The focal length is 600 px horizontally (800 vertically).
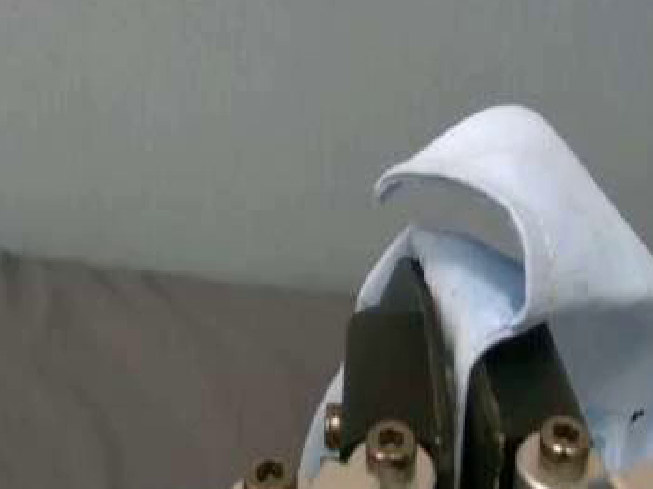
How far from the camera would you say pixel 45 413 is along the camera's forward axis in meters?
0.426

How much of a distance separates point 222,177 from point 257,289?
8.2 centimetres

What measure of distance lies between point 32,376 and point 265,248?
8.14 inches

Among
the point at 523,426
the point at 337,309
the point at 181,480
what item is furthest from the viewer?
the point at 337,309

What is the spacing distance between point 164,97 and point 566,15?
0.326 m

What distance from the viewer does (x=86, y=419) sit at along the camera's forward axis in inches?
16.76

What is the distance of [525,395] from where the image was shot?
10.0 cm

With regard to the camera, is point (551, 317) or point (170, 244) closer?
point (551, 317)

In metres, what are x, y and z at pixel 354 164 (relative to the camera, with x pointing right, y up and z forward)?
(0.026, 0.051, 0.530)

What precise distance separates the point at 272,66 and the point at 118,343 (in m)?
0.204

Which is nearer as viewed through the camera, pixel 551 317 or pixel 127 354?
pixel 551 317

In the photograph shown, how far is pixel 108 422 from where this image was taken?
1.396ft

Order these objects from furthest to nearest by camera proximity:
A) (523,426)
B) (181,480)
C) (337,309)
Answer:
(337,309), (181,480), (523,426)

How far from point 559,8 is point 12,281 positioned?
47.3 cm

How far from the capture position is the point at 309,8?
0.478 metres

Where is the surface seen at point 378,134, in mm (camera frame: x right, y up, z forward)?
(46, 69, 518)

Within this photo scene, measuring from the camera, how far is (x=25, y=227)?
1.846ft

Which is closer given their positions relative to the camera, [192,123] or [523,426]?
[523,426]

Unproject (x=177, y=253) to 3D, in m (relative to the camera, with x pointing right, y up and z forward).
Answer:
(-0.135, -0.007, 0.570)

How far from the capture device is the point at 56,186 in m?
0.547

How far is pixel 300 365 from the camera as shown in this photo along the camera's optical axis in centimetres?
48.7

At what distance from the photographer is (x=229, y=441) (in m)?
0.422

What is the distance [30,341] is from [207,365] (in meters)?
0.132
